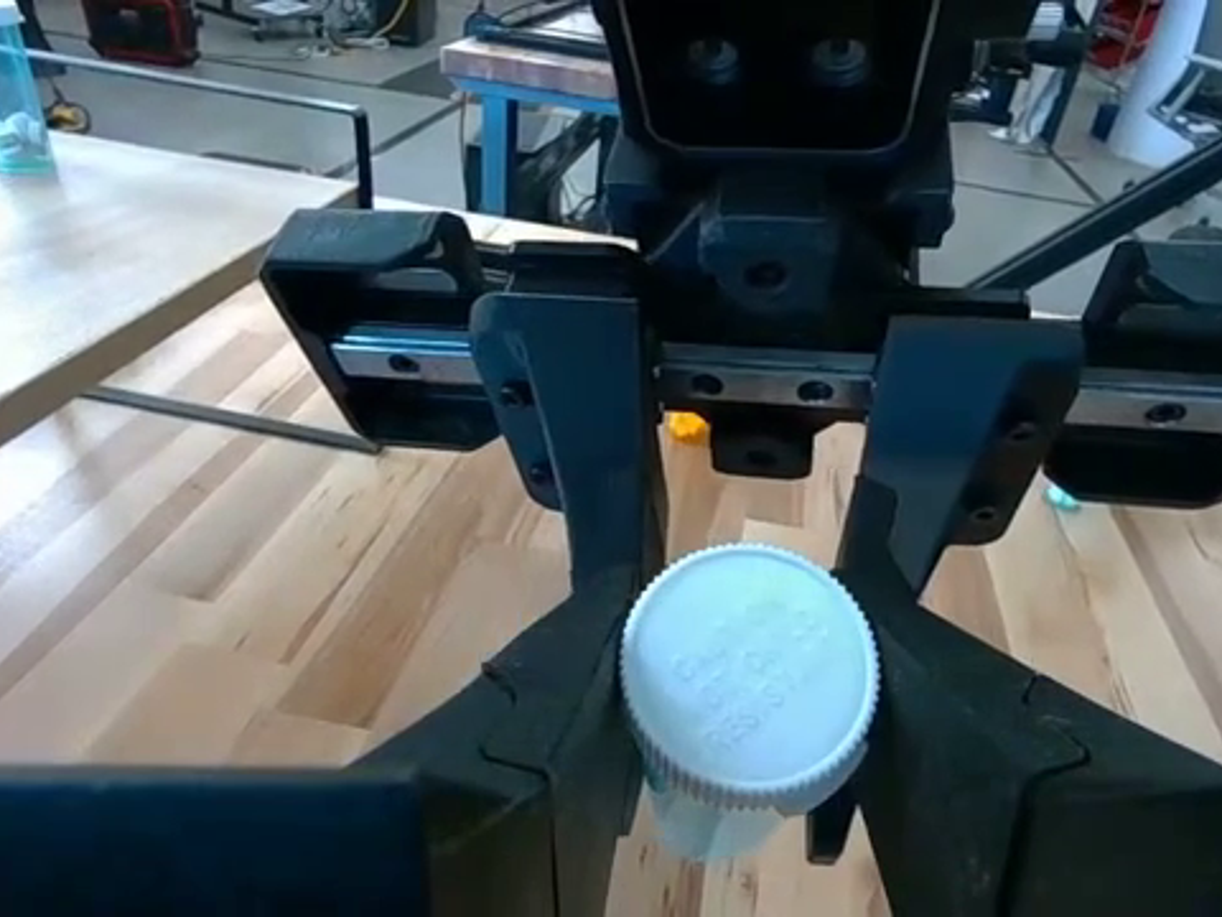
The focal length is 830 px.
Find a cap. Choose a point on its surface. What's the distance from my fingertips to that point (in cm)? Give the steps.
Where the fingertips would meet: at (746, 609), depth ≈ 11.0 cm
Cap: at (747, 645), depth ≈ 8.6 cm
Ahead = object depth - fingertip depth = 8.6 - 11.0 = -2.4 cm
Right of the fingertips ≈ -0.2 cm
Down from the fingertips ≈ 0.0 cm
Straight-line distance = √(ahead² + right² + down²) = √((-2.4)² + (-0.2)² + 0.0²) = 2.4 cm
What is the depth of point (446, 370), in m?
0.16
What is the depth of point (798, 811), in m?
0.08
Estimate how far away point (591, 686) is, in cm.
7.1
